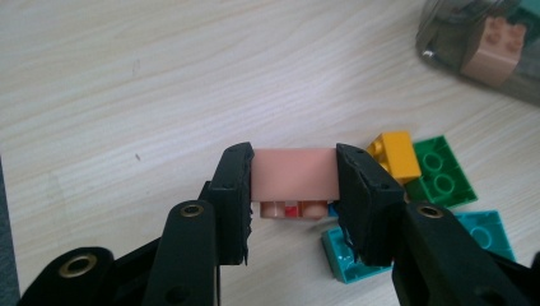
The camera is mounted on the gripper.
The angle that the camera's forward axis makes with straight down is 20 deg.
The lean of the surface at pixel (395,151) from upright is 89 deg.
